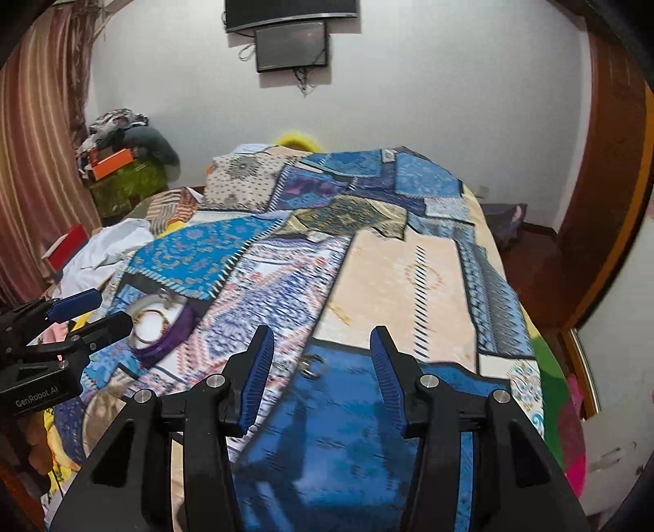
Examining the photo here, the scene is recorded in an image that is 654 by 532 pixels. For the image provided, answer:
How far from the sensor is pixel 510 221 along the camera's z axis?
117.1 centimetres

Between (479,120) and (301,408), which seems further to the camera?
(479,120)

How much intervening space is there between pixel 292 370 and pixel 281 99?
148.6cm

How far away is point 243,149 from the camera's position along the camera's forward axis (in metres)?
0.72

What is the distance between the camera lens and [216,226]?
475 mm

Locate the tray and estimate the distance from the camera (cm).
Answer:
(171,339), 24.4 cm

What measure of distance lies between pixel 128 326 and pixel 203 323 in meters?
0.16

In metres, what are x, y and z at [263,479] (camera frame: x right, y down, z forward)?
(-0.033, 0.124, 0.109)

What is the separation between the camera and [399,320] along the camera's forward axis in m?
0.25

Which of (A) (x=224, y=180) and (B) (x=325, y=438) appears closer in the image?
(B) (x=325, y=438)

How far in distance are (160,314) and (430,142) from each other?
155.7cm

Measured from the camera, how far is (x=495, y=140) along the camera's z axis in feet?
3.74

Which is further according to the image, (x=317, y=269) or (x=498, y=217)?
(x=498, y=217)

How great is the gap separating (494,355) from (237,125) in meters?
1.65

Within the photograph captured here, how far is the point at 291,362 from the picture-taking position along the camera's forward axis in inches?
8.09

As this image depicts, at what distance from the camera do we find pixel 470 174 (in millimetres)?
1343

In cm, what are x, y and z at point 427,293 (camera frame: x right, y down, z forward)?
(13.3, 2.7, 28.8)

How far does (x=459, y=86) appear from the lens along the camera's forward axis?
983mm
